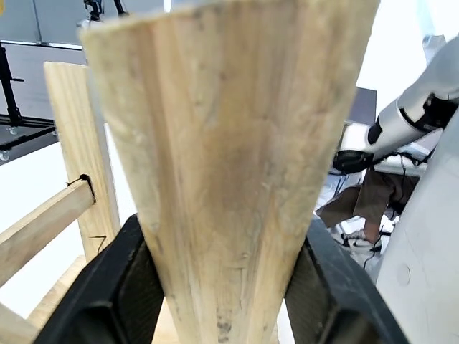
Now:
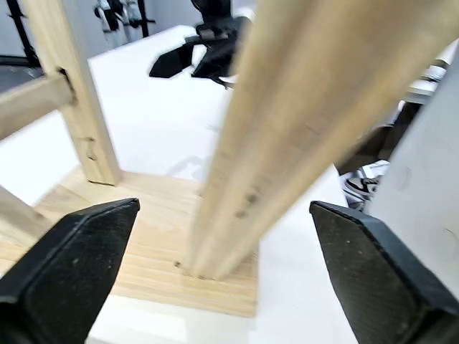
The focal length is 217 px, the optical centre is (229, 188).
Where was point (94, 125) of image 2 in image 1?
[108, 223]
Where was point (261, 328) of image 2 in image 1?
out of view
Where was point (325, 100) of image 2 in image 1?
moved
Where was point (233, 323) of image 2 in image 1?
out of view
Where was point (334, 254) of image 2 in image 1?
on the gripper
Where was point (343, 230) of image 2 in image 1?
on the gripper
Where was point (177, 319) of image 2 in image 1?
out of view
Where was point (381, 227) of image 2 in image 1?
on the gripper
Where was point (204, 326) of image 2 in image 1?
out of view
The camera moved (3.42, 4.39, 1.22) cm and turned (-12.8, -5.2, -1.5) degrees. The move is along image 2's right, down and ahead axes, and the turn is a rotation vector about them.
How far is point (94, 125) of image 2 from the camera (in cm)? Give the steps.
In image 1: (108, 223)
Lens distortion: small
Without the rotation = (108, 223) rotated by (12.8, 5.2, 1.5) degrees = (133, 171)
Shift in y = 171 - 125 = 46 px
Pixels from centre = 171 - 188 = -17 px
Depth = (focal length × move down - pixels from centre × move ahead) / shift = (217 × 4.39 - (-17) × 1.22) / 46 = (952.63 - (-20.74)) / 46 = 973.37 / 46 = 21.2 cm
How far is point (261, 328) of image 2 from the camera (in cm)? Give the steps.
In image 1: out of view, so can't triangulate
Estimated depth ≈ 18.4 cm
